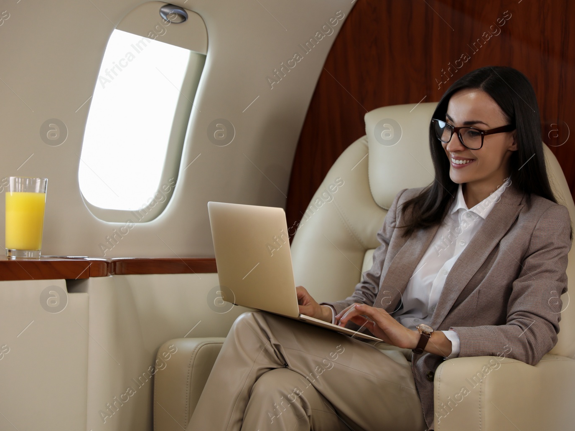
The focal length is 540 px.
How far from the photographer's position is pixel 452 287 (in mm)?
1247

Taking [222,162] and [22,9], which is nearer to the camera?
[22,9]

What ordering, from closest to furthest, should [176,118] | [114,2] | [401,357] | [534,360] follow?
[534,360] → [401,357] → [114,2] → [176,118]

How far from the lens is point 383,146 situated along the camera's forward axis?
1673 millimetres

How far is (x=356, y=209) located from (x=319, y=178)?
60 cm

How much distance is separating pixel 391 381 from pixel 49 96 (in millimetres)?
1149

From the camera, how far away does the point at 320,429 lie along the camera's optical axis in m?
1.14

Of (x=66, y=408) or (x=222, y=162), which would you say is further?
(x=222, y=162)

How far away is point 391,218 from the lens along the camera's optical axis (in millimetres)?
1541

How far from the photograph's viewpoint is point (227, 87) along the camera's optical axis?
6.42ft

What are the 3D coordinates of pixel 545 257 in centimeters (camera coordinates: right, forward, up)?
(57, 118, -9)

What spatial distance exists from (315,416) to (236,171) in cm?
120

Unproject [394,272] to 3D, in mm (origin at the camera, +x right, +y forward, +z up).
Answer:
(278, 1411, -147)

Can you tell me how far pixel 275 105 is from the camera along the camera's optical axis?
2153mm

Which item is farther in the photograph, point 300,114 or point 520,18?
point 300,114

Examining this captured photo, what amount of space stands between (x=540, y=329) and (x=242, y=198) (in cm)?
135

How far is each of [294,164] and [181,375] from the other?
125 cm

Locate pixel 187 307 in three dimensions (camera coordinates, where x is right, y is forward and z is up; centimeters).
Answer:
(-28, 157, -26)

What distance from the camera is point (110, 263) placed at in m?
1.38

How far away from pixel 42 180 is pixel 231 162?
858 millimetres

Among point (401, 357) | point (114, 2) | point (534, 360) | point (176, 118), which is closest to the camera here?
point (534, 360)

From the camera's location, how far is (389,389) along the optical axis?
115 centimetres

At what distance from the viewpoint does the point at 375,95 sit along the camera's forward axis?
2.08 meters
